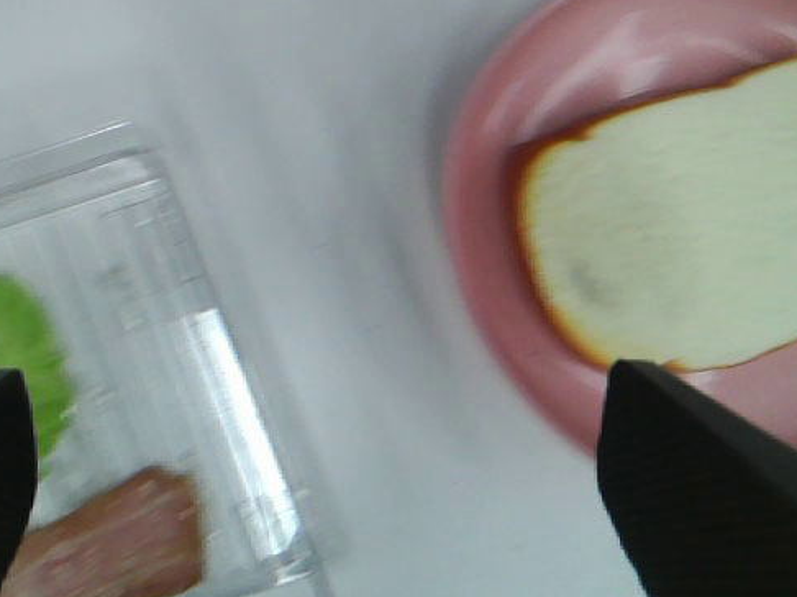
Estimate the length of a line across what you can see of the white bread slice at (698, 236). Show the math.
Actual span ≈ 10.1 cm
Opposite edges: (658, 101), (736, 362)
Span in pixels = √((736 - 658)² + (362 - 101)²) = 272 px
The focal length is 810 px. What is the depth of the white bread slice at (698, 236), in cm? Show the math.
Depth = focal length · actual span / span in pixels = 810 · 10.1 / 272 = 30.1 cm
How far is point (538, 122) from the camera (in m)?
0.32
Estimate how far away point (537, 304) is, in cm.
31.7
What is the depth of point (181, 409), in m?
0.33
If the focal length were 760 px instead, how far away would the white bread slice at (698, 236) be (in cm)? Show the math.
Depth = focal length · actual span / span in pixels = 760 · 10.1 / 272 = 28.2 cm
